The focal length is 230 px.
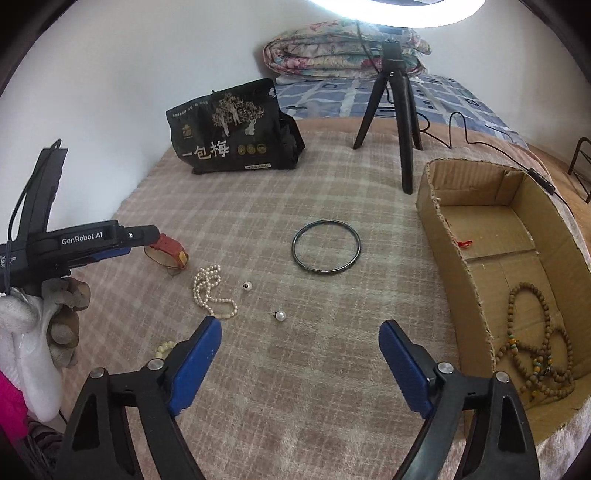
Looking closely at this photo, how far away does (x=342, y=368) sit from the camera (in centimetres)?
15.9

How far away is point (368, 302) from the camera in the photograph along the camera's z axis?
18.6 cm

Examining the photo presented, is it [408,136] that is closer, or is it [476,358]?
[476,358]

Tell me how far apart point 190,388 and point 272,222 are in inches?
8.68

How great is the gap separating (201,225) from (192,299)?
0.115m

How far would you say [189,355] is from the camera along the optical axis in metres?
0.072

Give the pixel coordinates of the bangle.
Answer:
[326,251]

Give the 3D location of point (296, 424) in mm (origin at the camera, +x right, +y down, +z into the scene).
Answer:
(0, 127, 138)

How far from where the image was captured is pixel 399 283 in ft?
0.623

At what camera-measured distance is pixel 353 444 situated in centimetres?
12.0

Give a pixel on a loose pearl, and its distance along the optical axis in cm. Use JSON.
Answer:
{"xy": [281, 316], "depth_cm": 19.1}

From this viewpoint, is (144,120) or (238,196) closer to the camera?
(238,196)

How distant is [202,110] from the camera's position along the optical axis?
29.1 cm

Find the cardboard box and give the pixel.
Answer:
[454,236]

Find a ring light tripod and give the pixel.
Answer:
(404,123)

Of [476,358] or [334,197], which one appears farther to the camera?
[334,197]

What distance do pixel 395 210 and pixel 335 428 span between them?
22.7cm

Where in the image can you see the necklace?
(211,292)

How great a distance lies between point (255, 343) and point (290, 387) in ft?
0.162

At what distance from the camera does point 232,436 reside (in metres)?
0.138

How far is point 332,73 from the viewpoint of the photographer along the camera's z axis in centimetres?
77.0

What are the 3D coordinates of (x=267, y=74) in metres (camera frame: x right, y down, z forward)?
(-0.153, -0.934, 0.879)
